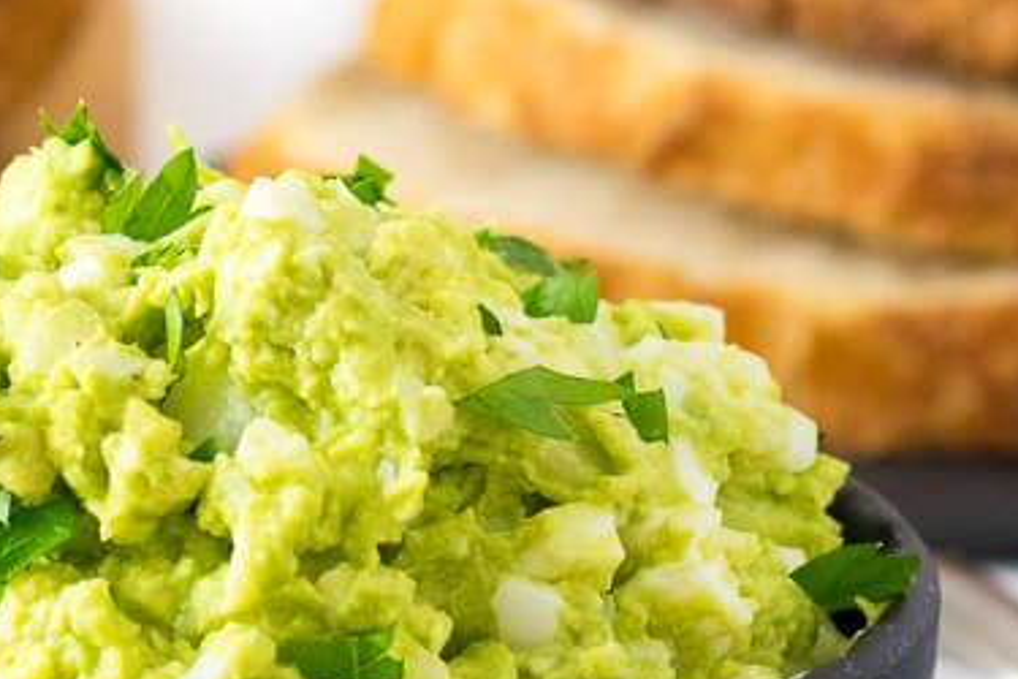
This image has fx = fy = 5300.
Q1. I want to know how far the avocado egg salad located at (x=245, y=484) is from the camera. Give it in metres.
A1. About 0.433 metres.

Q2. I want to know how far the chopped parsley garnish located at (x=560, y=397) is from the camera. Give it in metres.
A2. About 0.443 metres.

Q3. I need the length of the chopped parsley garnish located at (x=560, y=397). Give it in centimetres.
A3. About 1.7 centimetres.

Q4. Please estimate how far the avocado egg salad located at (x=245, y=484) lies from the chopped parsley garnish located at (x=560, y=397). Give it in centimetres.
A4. About 3.0 centimetres.

